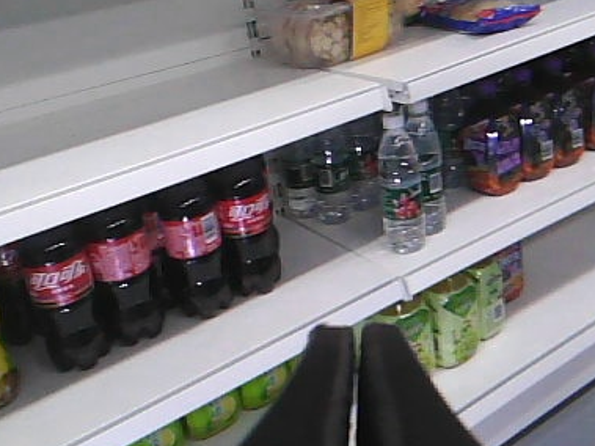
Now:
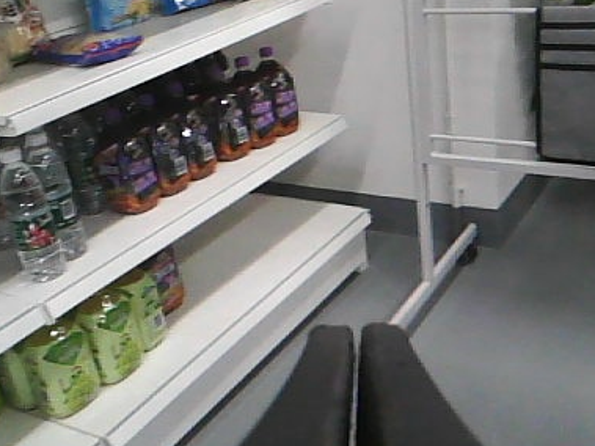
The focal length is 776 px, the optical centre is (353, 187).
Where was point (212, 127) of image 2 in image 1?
[586, 112]
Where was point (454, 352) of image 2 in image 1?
out of view
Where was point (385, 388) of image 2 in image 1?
on the gripper
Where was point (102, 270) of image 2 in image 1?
[460, 253]
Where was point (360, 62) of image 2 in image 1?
out of view
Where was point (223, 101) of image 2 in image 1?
out of view
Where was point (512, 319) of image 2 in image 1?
out of view
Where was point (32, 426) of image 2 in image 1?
hidden
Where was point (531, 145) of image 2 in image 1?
out of view
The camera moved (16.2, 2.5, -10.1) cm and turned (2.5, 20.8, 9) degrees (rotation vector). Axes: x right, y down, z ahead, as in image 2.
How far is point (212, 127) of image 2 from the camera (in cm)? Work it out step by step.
Same point in image 1: (586, 112)
Lens distortion: small
Corrected for the turn = (586, 112) rotated by (-2.5, -20.8, -9) degrees = (287, 136)
Disparity in x = 287 - 212 = 75 px
Pixels from centre = 287 - 353 = -66 px
Depth = (focal length * move right - pixels from centre * move ahead) / disparity = (776 * 16.2 - (-66) * (-10.1)) / 75 = (12571.2 - 666.6) / 75 = 11904.6 / 75 = 158.7 cm
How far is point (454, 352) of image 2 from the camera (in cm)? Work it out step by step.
Same point in image 1: out of view, so can't triangulate
Depth ≈ 164.2 cm
